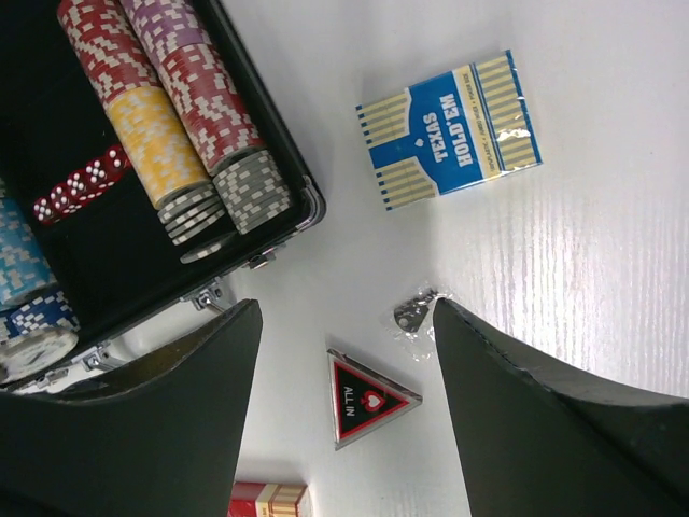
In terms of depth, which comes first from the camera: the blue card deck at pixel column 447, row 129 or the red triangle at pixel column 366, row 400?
The blue card deck is nearer the lens.
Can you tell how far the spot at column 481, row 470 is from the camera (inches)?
4 inches.
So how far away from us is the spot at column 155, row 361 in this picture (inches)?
The camera is 4 inches from the spot at column 155, row 361.
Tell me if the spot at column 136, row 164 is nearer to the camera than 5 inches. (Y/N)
N
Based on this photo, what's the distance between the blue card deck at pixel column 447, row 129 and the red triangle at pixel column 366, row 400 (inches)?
It's about 7 inches.
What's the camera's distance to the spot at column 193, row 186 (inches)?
The camera is 10 inches from the spot at column 193, row 186.
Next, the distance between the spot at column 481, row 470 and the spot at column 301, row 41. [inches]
It's about 10 inches.
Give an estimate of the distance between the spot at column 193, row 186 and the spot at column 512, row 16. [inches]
About 8 inches, straight-line.
